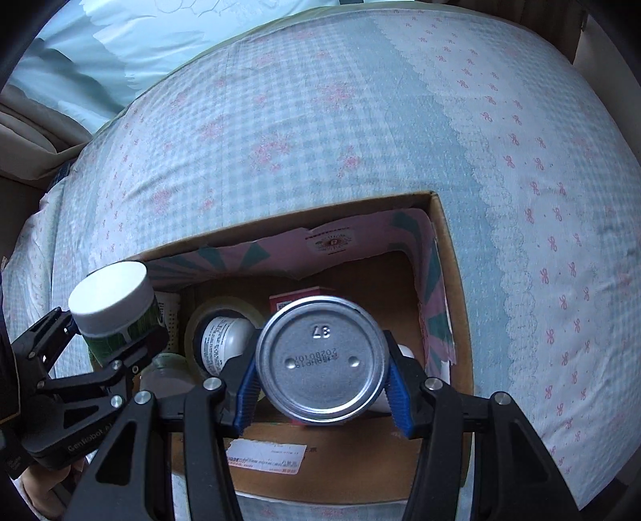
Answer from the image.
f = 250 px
Question: Point (377, 199) or point (458, 231), farther from camera?
Answer: point (458, 231)

Question: How far off is point (129, 190) from whoever took this picture, in inches?
Answer: 10.9 inches

Question: Pick the farther one: point (325, 103) or point (386, 375).
Answer: point (325, 103)

Question: distance camera point (383, 120)
Use inches.
Answer: 7.9 inches

Question: What's the distance from my viewpoint to point (329, 265), in inches?
Answer: 7.3 inches

